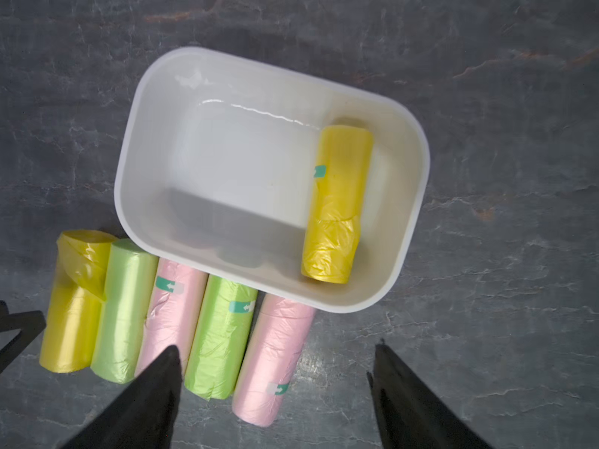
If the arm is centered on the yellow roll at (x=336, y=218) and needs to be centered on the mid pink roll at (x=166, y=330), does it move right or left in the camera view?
Left.
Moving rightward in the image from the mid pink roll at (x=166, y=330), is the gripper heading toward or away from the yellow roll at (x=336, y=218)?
Toward.
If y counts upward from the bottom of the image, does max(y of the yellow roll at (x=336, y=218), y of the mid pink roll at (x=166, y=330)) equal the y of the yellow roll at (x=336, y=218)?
Yes.
